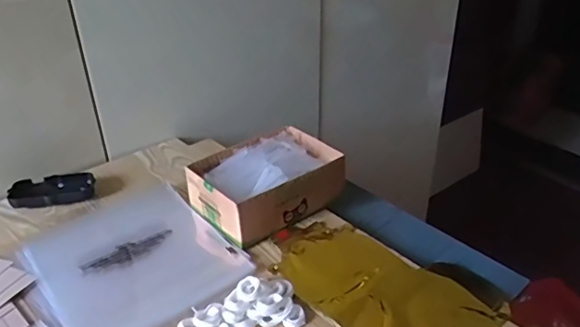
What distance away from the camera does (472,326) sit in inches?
21.67

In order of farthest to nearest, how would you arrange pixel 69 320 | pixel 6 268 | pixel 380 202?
pixel 380 202 > pixel 6 268 > pixel 69 320

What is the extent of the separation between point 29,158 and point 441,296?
2.014 ft

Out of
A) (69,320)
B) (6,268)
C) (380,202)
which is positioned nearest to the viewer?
(69,320)

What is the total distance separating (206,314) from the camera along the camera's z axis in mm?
552

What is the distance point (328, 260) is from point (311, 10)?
23.23 inches

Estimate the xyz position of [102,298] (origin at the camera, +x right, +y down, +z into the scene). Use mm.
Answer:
(-211, 153, 591)

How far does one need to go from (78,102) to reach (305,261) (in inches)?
17.20

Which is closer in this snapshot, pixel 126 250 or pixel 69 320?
pixel 69 320

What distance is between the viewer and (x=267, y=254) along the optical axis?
2.131 ft

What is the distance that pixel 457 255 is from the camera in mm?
703

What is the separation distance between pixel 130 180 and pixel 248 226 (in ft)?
0.84

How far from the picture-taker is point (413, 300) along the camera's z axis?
0.58 meters

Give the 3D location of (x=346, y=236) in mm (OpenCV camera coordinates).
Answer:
(75, 96, 671)

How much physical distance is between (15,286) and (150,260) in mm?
150

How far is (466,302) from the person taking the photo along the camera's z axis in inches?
22.94

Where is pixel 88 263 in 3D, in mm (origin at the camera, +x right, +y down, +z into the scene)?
(-245, 122, 635)

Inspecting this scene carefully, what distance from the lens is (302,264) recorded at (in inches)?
24.59

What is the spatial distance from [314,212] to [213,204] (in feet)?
0.46

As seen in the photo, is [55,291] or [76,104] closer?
[55,291]

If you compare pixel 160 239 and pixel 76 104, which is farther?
pixel 76 104

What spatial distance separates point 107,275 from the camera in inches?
24.38

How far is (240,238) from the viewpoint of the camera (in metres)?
0.65
